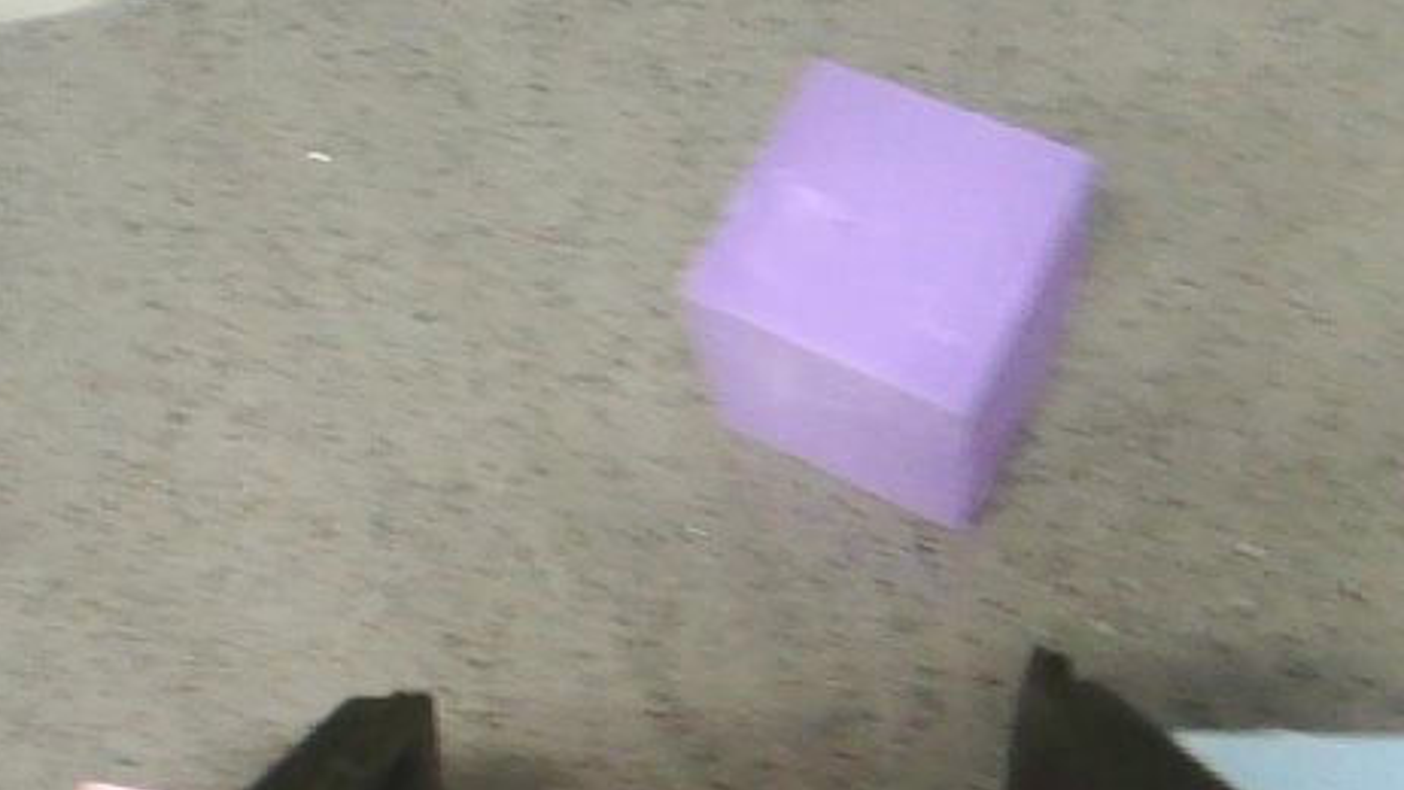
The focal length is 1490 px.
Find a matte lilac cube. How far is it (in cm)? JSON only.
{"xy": [882, 278], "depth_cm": 27.4}
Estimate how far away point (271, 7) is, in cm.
39.6
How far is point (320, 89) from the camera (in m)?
0.383
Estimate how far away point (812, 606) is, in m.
0.311
